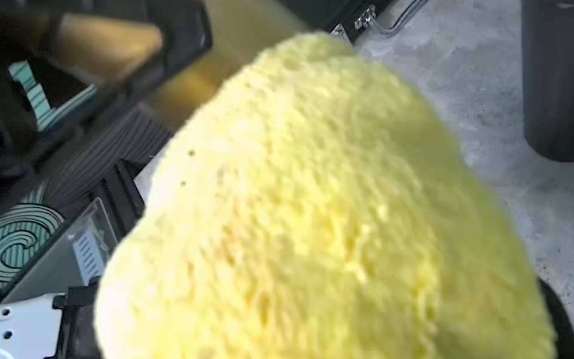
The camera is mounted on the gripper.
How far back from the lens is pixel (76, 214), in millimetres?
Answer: 666 mm
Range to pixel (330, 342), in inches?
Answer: 1.9 in
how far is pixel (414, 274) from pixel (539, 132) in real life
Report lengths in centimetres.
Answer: 36.8 cm
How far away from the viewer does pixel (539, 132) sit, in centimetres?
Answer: 35.3 cm
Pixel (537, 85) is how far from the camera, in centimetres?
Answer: 30.0 cm
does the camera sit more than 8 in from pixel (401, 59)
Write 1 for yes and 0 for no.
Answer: 1
